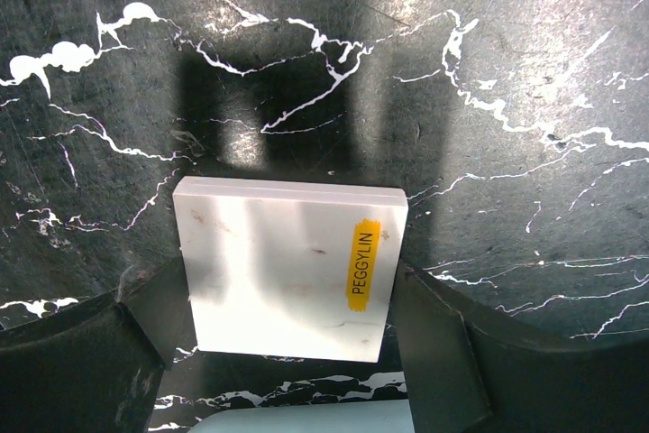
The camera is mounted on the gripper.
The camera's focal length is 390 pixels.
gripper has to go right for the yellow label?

Yes.

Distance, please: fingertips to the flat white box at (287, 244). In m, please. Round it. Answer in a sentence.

The separation between the fingertips and the flat white box measures 0.02 m.

